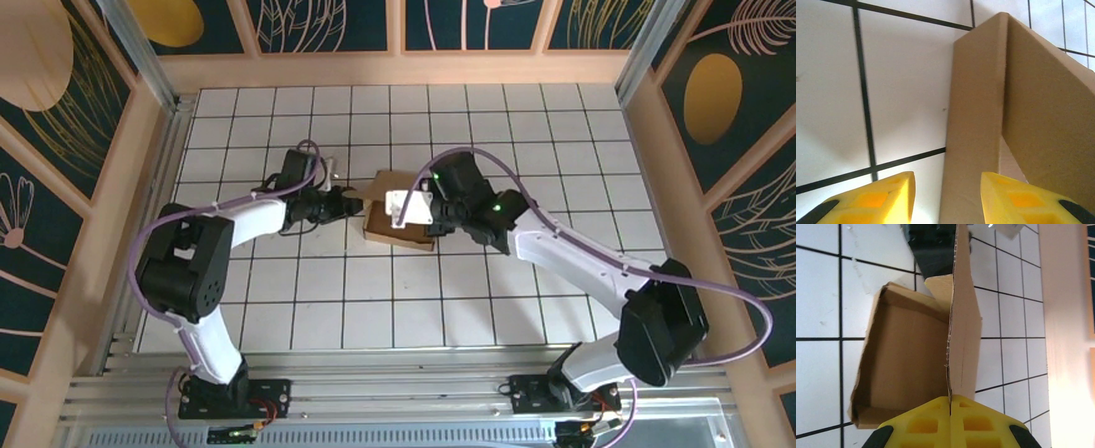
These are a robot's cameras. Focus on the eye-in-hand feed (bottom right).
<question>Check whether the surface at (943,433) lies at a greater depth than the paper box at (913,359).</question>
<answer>Nope.</answer>
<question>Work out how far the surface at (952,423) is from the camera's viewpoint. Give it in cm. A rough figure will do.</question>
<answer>6 cm.</answer>
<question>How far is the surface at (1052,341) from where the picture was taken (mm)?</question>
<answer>497 mm.</answer>
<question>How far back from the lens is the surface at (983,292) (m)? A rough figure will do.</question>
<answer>0.37 m.</answer>
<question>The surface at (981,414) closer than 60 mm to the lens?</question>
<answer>Nope.</answer>
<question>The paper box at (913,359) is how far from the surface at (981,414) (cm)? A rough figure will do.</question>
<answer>21 cm.</answer>
